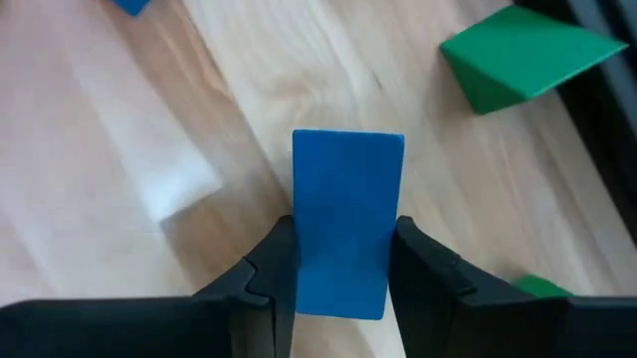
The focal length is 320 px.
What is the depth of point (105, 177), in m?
0.119
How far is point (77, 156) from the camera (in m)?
0.118
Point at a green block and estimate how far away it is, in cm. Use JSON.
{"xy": [521, 51], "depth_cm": 10.1}
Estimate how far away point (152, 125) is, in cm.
11.8
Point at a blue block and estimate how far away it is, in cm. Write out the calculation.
Pixel: (348, 162)
Opposite edges: (294, 222), (395, 227)
Size in pixels = sqrt((395 - 294)**2 + (227 - 222)**2) = 101 px
Real size ~ 3.0 cm
Depth = focal length * real size / size in pixels = 320 * 3.0 / 101 = 9.5 cm
